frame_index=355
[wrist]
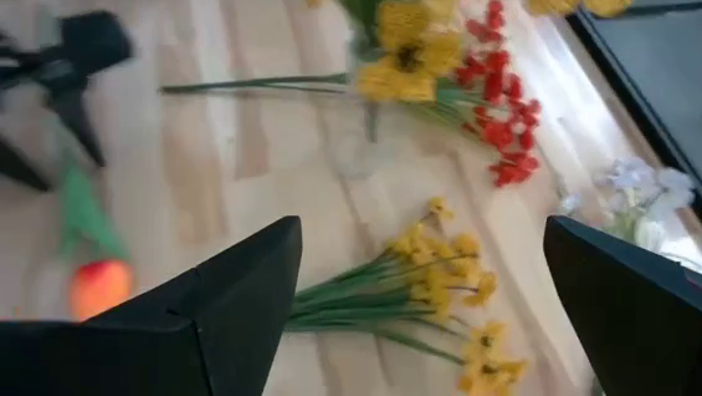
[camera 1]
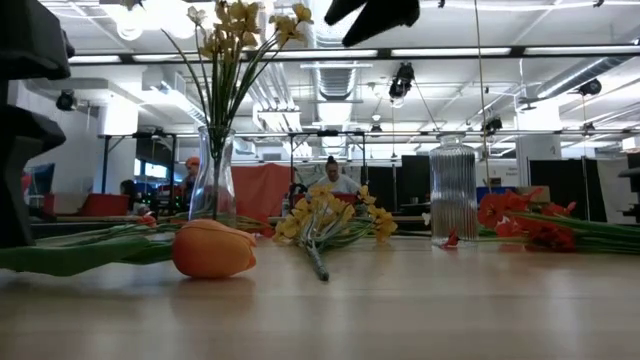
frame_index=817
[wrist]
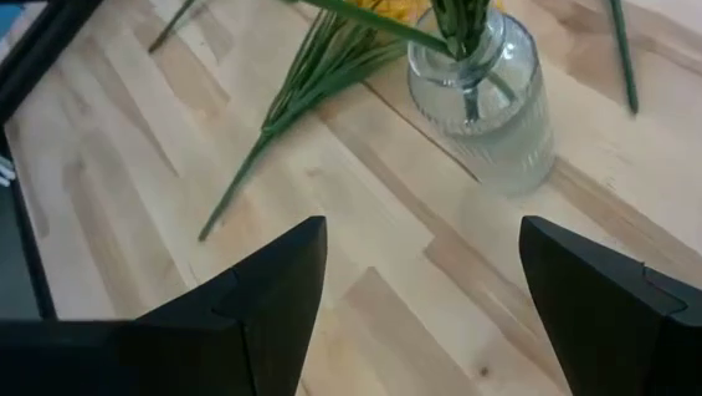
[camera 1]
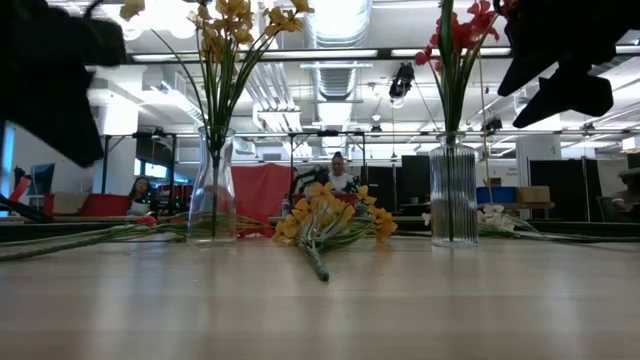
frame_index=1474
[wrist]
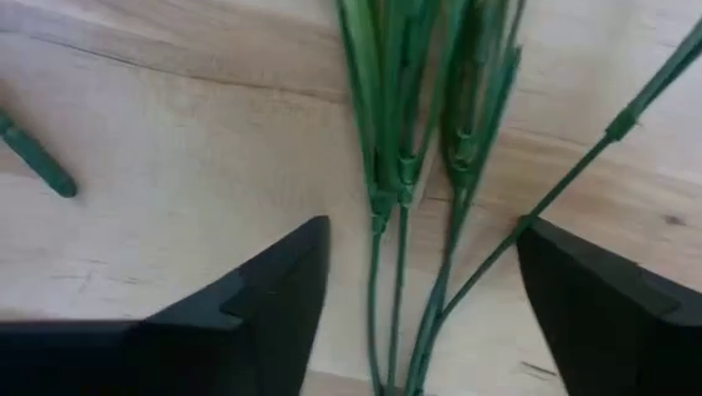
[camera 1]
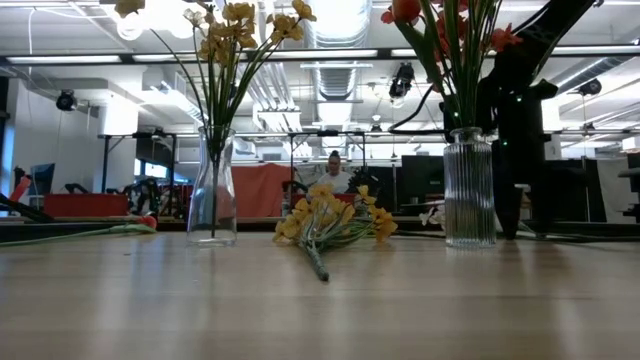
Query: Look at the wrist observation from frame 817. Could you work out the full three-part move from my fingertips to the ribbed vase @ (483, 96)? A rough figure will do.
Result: Right: 21 millimeters, up: 29 millimeters, forward: 48 millimeters
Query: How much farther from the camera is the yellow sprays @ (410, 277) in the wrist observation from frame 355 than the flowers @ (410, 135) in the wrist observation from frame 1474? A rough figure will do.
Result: 217 millimeters
